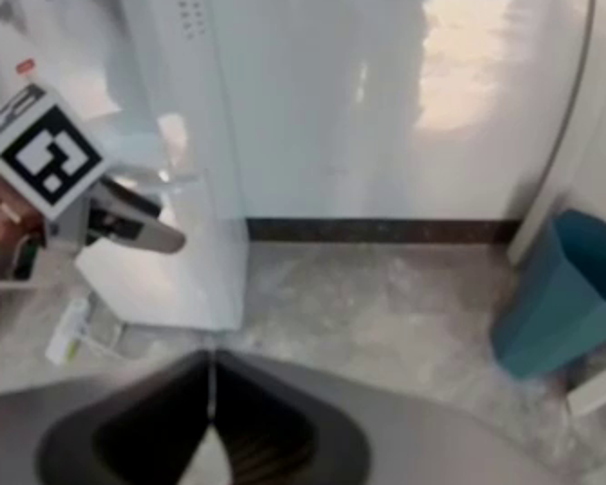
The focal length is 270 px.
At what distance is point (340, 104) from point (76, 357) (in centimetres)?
82.7

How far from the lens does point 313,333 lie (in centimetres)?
60.3

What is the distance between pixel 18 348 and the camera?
0.45 metres

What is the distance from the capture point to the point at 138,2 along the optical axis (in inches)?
6.29

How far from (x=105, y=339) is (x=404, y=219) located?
0.82m

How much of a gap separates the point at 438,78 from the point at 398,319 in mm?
504

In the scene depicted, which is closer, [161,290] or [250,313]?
[161,290]

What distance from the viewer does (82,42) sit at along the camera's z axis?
18.2 centimetres

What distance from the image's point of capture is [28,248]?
14.2 centimetres

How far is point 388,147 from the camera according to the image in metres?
0.59

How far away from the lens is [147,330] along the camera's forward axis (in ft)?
1.85

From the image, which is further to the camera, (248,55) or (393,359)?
(393,359)

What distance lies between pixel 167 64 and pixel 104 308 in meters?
0.65

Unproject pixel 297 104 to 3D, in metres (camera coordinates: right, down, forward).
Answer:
(0.000, -0.273, 0.513)

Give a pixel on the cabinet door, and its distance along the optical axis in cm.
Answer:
(176, 266), 42.4 cm

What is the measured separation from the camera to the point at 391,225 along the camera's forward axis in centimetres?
74.9

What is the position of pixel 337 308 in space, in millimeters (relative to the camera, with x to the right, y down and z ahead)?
(82, 152, 652)

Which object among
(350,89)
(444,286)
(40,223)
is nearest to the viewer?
(40,223)
